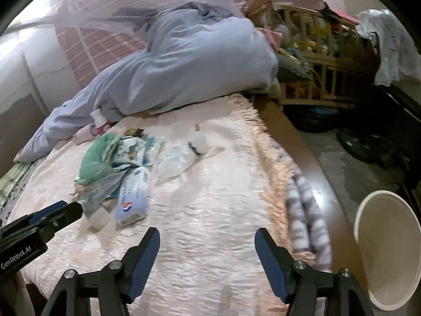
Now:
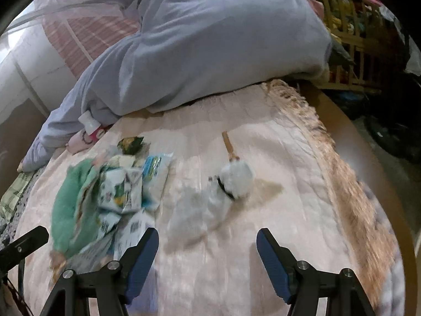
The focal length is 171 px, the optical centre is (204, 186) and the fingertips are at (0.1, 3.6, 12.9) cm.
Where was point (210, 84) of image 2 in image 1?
[191, 96]
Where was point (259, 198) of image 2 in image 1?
[212, 154]
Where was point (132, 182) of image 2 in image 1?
[139, 147]
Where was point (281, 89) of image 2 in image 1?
[236, 99]
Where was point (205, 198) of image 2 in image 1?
[182, 156]
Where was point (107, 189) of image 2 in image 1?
[123, 149]
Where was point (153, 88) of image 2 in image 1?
[154, 96]
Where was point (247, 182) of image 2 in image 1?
[207, 146]
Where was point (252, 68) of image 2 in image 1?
[218, 86]
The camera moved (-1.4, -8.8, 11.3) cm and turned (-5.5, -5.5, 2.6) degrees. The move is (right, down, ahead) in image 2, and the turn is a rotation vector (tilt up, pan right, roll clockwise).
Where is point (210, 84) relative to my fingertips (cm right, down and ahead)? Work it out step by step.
In image 1: (191, 96)
Lens distortion: too large to triangulate
Estimated depth ≈ 20.4 cm
Right of the camera ≈ 0.8 cm
Down from the camera ≈ -14.0 cm
Offset = (right, down, depth) - fingertips = (0.8, -14.0, 20.4) - (0.1, 3.6, 12.9) = (0.7, -17.6, 7.5) cm
Between the fingers? no
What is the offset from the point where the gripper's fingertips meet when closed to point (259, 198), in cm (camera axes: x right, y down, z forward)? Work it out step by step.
In image 1: (212, 154)
Lens distortion: small
Corrected for the turn = (212, 154) rotated by (5.5, 5.5, -2.6) degrees = (227, 136)
Disparity in y = 136 - 198 = -62 px
Pixels from centre = 136 - 186 = -50 px
Depth = (focal length * move down - pixels from centre * move ahead) / disparity = (171 * (-8.8) - (-50) * 11.3) / (-62) = (-1504.8 - (-565)) / (-62) = -939.8 / (-62) = 15.2 cm
Right of the camera ≈ 5.1 cm
Down from the camera ≈ 1.1 cm
Offset = (right, down, depth) - fingertips = (5.1, 1.1, 15.2) - (0.1, 3.6, 12.9) = (5.0, -2.5, 2.3) cm
Between the fingers? no
